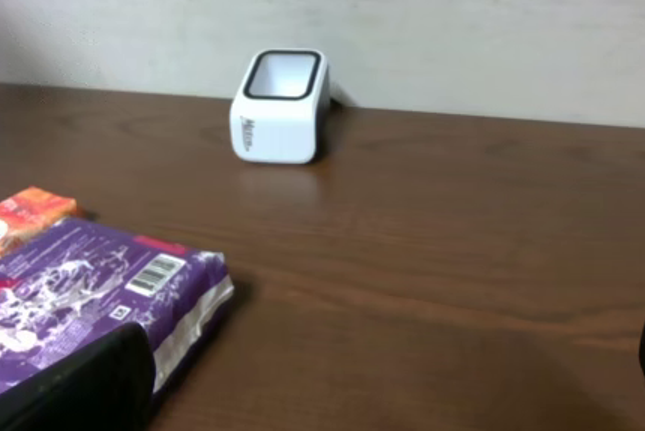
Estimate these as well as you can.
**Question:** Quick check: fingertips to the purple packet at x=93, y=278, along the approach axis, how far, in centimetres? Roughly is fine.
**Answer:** 15 centimetres

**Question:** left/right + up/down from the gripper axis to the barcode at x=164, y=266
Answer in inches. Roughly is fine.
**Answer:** 5 inches left / 4 inches down

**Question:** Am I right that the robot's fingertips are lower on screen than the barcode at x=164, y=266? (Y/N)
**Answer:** Y

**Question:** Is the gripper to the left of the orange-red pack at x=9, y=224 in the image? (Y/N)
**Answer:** N

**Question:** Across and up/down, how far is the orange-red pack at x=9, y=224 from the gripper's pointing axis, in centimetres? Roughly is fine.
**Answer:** 29 centimetres left / 11 centimetres down

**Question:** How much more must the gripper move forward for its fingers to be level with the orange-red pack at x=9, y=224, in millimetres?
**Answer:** 244 millimetres

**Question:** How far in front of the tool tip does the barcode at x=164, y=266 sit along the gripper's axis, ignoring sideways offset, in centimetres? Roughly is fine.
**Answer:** 16 centimetres

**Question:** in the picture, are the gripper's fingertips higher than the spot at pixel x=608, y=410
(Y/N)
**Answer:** Y

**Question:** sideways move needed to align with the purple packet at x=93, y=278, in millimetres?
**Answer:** 161 millimetres left

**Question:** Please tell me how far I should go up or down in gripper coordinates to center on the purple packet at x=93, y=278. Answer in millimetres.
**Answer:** 89 millimetres down

